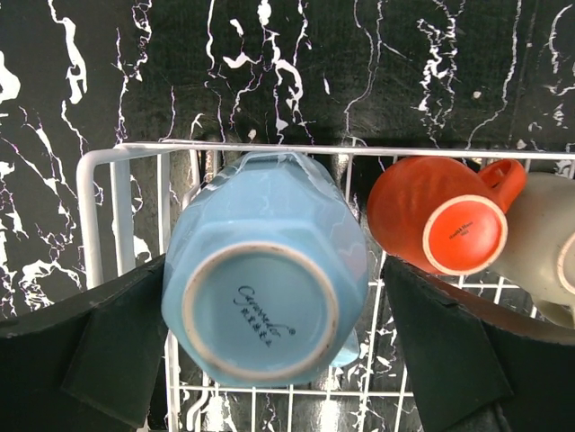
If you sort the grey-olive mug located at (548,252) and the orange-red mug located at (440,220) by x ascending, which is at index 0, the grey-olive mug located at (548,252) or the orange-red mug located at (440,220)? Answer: the orange-red mug
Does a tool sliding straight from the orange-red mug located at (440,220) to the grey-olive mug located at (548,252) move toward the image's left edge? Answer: no
